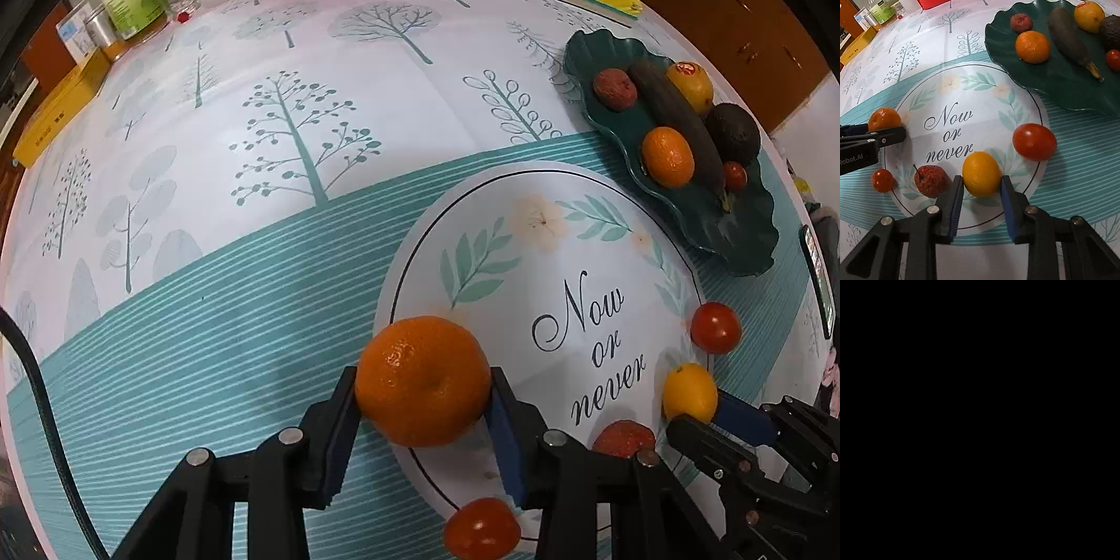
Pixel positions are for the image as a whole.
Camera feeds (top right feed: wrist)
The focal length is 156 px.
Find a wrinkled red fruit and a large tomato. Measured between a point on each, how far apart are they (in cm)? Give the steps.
Wrinkled red fruit: pixel (931, 180), depth ≈ 12.2 cm
Large tomato: pixel (1034, 141), depth ≈ 10.9 cm
Difference in the image plane ≈ 8.6 cm
Depth difference = 12.2 − 10.9 = 1.3 cm
Total distance = √(difference in the image plane² + depth difference²) = √(8.6² + 1.3²) = 8.7 cm
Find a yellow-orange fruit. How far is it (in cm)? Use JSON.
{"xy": [981, 174], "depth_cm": 10.5}
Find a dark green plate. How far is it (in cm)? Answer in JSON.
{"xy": [1078, 90], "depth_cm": 12.9}
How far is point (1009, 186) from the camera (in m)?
0.097
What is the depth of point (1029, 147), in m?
0.110
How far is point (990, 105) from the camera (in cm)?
15.8
